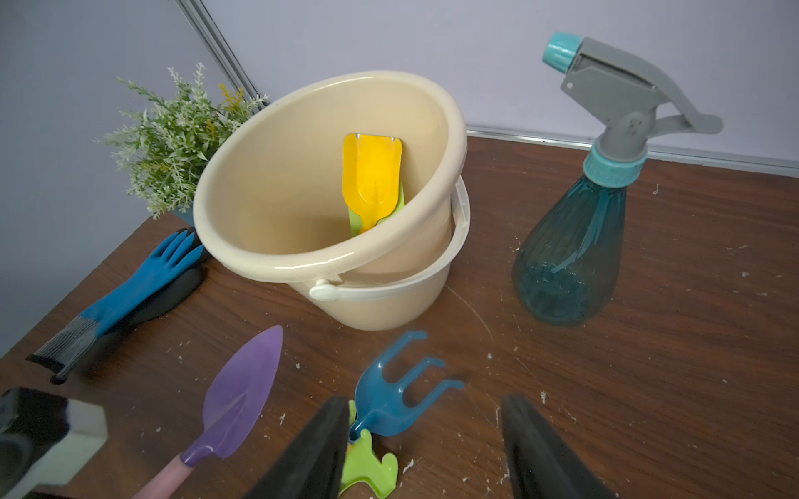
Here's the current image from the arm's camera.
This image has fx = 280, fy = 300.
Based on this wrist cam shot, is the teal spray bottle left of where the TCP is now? nope
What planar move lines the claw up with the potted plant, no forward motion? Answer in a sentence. I'd say 25.5 cm to the left and 5.2 cm up.
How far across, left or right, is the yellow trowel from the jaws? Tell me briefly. Close to 5.0 cm to the left.
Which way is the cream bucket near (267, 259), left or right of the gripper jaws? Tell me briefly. Left.
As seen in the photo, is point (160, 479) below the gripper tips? Yep.
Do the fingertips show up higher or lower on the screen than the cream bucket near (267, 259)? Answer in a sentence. The fingertips are lower in the image.
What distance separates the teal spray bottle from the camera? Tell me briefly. Roughly 22.5 cm from the viewpoint.
